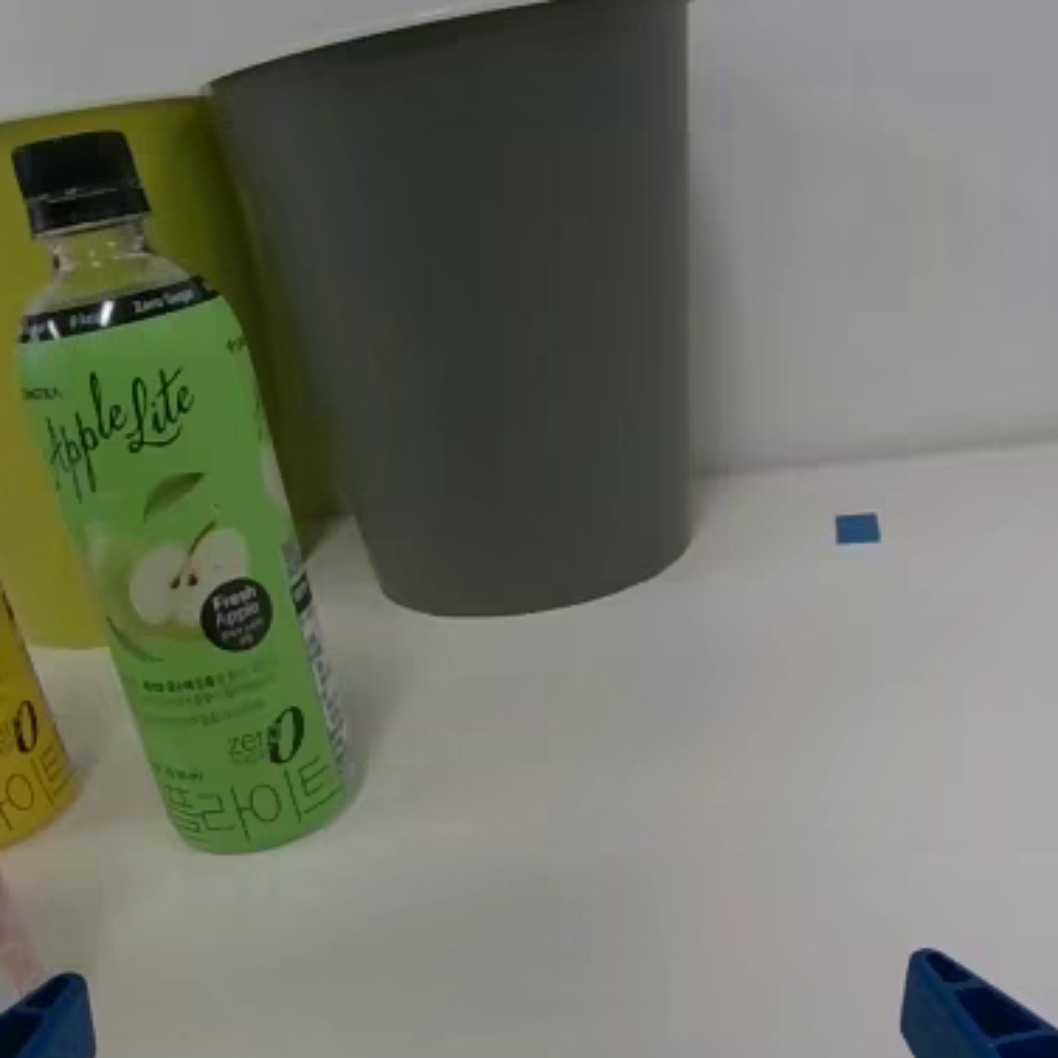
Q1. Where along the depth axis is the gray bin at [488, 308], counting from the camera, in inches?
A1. 16.6

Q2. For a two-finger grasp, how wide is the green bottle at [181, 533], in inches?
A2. 2.4

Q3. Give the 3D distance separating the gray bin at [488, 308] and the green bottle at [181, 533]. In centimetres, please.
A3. 17.7

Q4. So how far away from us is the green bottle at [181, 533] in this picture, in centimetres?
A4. 30.1

